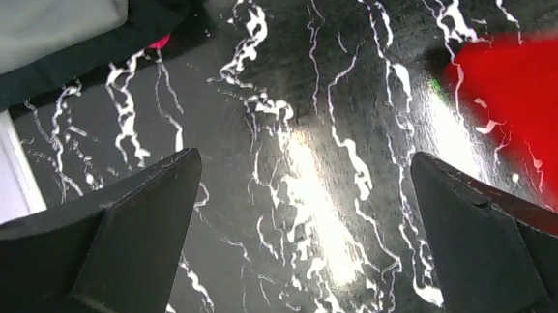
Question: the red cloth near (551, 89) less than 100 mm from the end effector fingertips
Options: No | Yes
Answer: No

